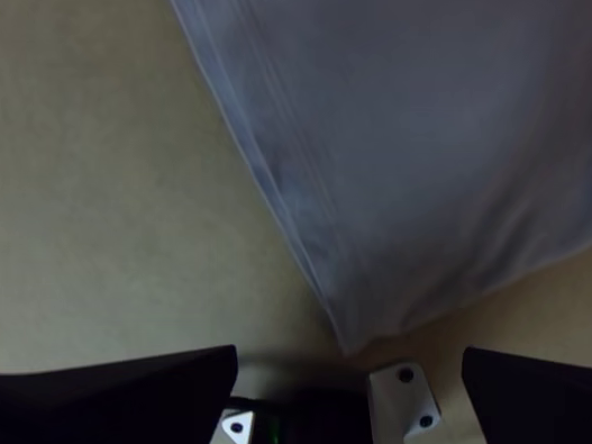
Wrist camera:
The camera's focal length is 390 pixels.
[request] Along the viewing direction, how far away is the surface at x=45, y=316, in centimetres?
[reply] 18.3
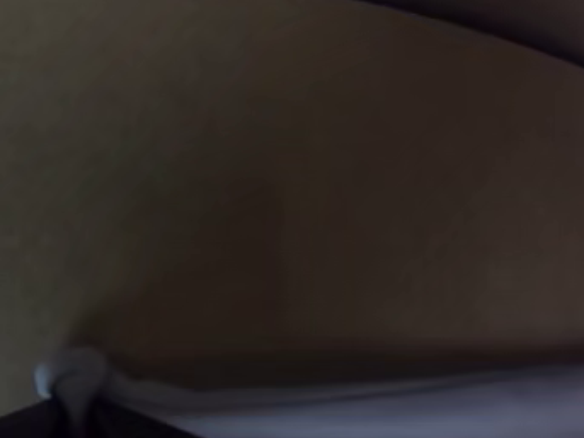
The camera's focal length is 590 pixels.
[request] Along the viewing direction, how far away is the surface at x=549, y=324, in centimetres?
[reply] 15.9
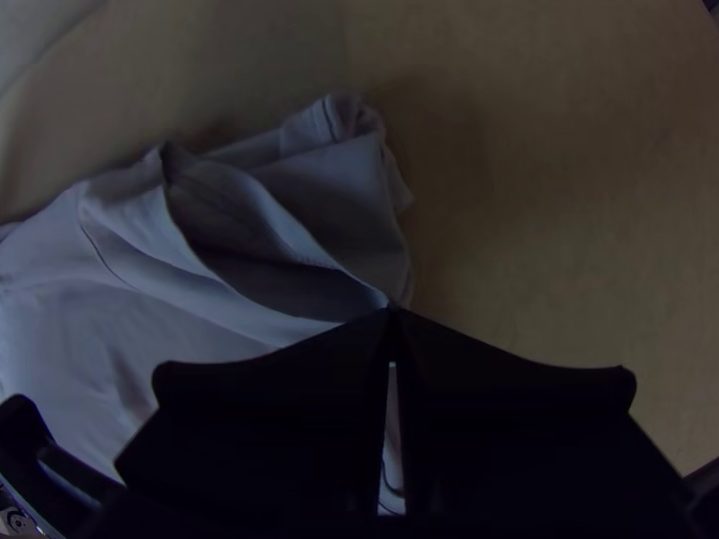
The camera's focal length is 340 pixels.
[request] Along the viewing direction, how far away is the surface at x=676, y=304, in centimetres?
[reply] 13.8
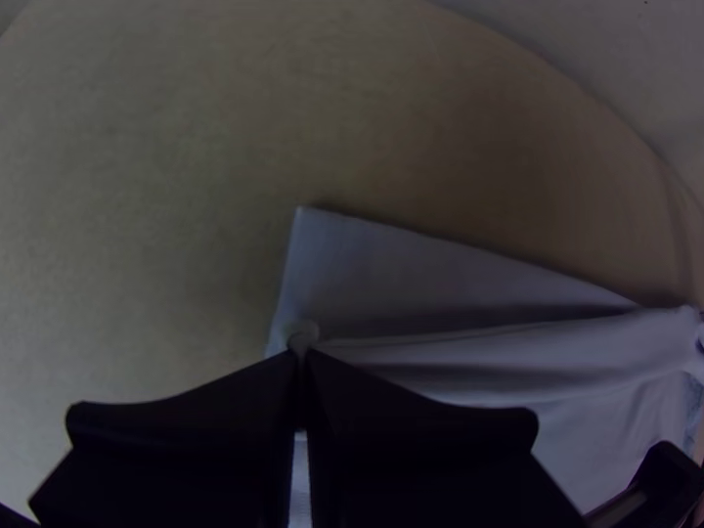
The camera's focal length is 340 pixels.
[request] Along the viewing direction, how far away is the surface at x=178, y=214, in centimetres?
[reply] 13.5
